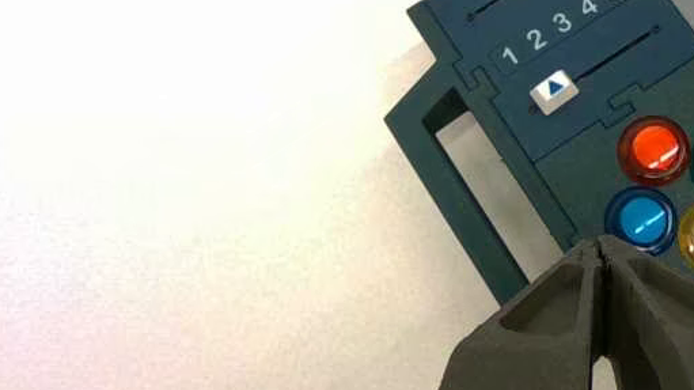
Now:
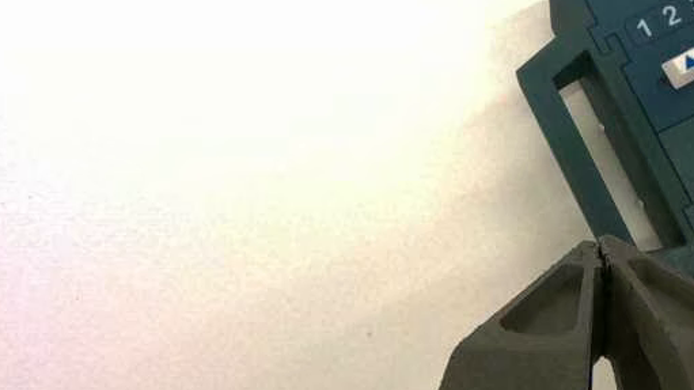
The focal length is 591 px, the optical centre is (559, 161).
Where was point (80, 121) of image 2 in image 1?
out of view
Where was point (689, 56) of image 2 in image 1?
[552, 80]
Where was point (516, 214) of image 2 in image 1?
[428, 256]
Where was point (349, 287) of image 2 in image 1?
[266, 354]
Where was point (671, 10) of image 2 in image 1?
[535, 34]
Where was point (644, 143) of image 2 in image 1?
[522, 175]
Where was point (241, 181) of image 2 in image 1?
[144, 260]
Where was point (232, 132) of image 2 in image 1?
[131, 211]
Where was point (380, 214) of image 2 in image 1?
[290, 274]
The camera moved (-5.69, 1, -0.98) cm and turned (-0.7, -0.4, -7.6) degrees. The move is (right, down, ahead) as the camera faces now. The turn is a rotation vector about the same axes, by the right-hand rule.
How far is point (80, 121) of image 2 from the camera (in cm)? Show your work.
Same point in image 1: out of view, so can't triangulate
Estimated depth ~ 37.7 cm
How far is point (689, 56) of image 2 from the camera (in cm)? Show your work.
Same point in image 1: (552, 80)
Lens distortion: small
With the camera's turn undone = (552, 80) rotated by (0.7, 0.4, 7.6) degrees = (567, 73)
Shift in x = 567 - 689 = -122 px
Pixels from centre = 567 - 559 = 8 px
Depth = (focal length * move right - pixels from centre * move ahead) / shift = (591 * (-5.69) - 8 * (-0.98)) / (-122) = (-3362.79 - (-7.84)) / (-122) = -3354.95 / (-122) = 27.5 cm
